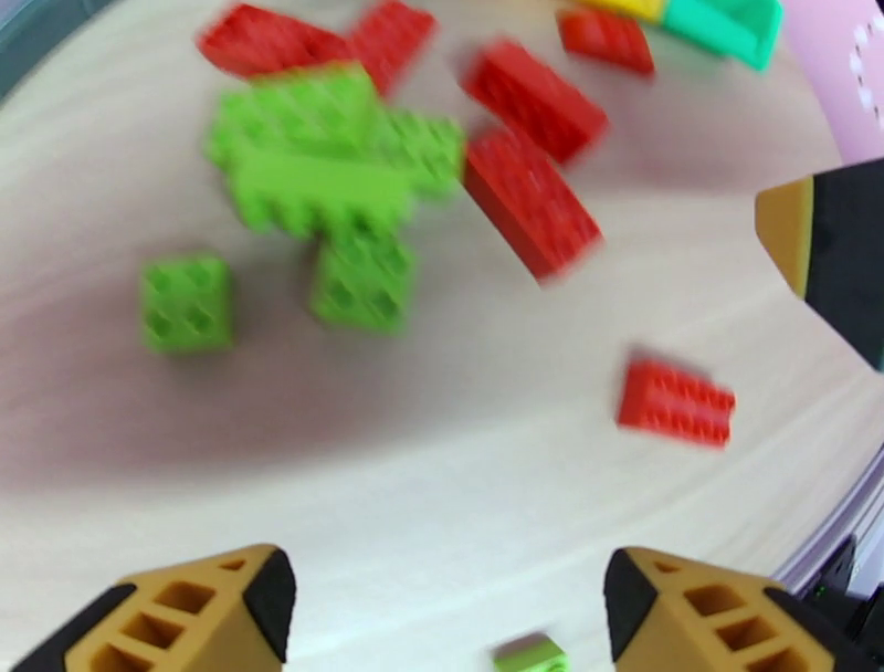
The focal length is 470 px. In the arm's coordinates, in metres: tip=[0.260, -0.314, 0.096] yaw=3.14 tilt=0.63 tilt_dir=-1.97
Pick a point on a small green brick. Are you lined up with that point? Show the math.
Small green brick: at (186, 292)
Spot straight below the gripper: (387, 490)
Offset right in the image ≈ -0.076 m
Offset up in the image ≈ 0.071 m
Image right, in the arm's axes = (cos(yaw), sin(yaw)) = (cos(3.14), sin(3.14)) = (-1.000, 0.002)
Image up, in the arm's axes = (-sin(yaw), cos(yaw)) = (-0.002, -1.000)
Move = offset right × image right + offset up × image up = -0.076 × (-1.000, 0.002) + 0.071 × (-0.002, -1.000) = (0.076, -0.071) m
New position = tip + move = (0.260, -0.314) + (0.076, -0.071) = (0.336, -0.385) m
Distance to move = √(0.076² + (-0.071)²) = 0.104 m
Lined up (within 0.02 m)? 0.104 ≥ 0.02, so no
